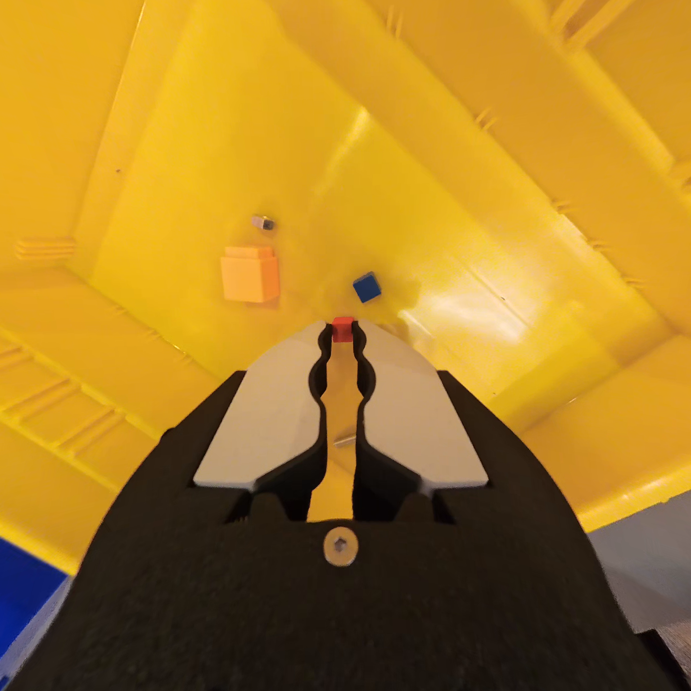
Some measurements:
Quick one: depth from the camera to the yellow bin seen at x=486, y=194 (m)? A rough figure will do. 0.12 m
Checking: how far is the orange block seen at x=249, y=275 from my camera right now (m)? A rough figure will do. 0.13 m
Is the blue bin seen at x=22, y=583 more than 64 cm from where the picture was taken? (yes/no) No
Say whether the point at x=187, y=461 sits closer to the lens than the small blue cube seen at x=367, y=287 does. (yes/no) Yes
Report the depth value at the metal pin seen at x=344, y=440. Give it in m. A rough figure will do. 0.18 m
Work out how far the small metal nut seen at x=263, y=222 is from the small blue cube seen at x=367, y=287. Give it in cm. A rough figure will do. 6 cm
